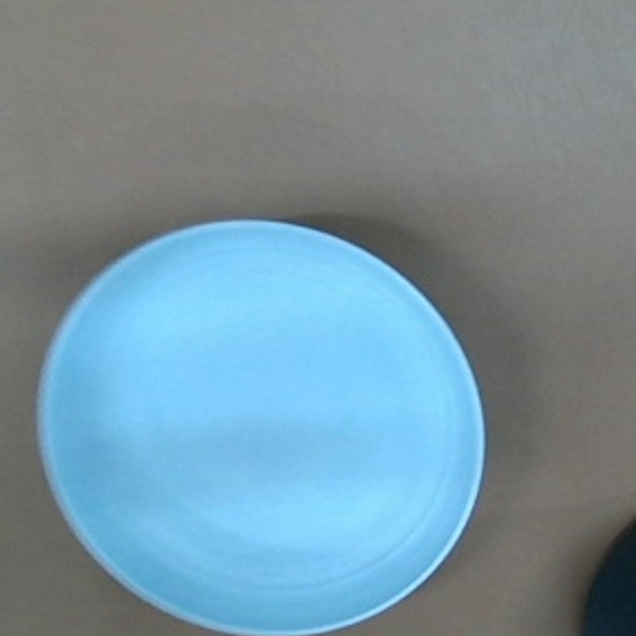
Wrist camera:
The true width of the light blue plate is 0.201 metres.
In this image, the depth of the light blue plate is roughly 0.415 metres.
